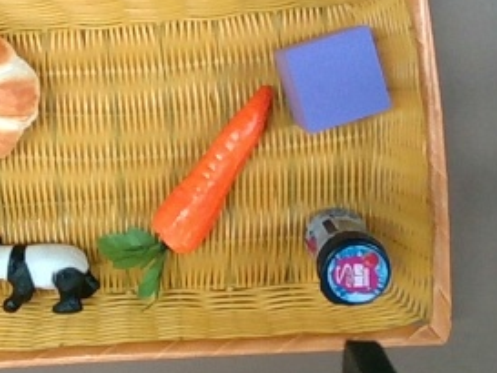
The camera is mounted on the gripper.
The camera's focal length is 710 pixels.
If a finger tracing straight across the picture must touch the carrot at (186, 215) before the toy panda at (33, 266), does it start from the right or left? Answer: Right
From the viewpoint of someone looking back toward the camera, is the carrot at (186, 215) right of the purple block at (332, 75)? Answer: Yes
